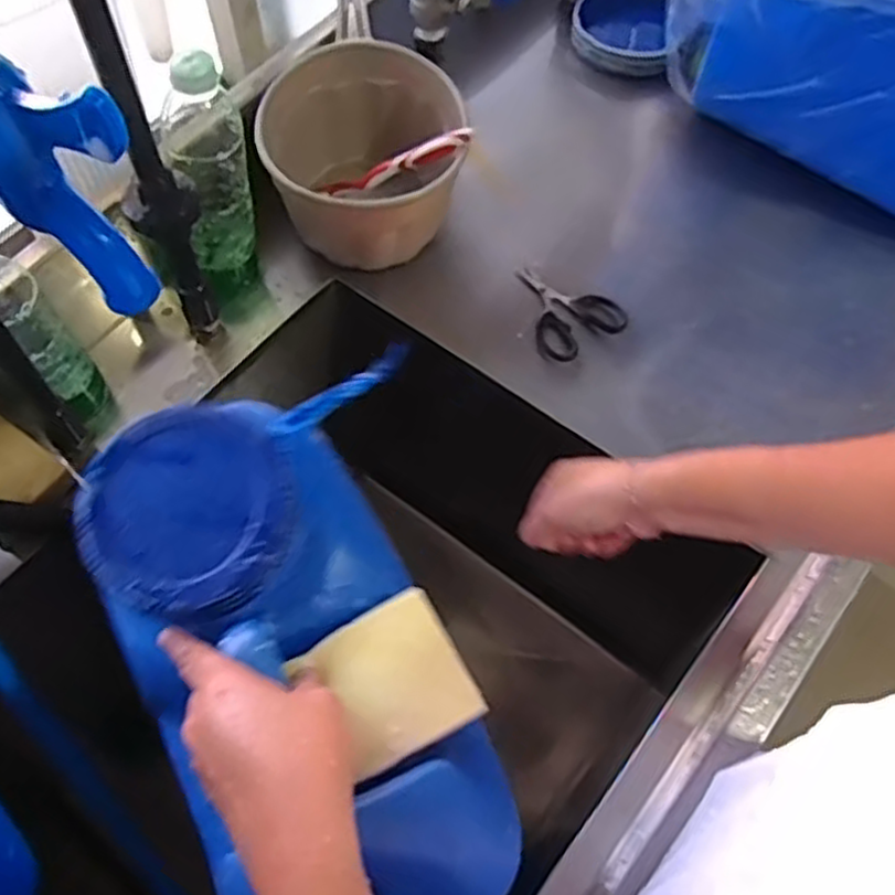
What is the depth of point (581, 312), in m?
0.667
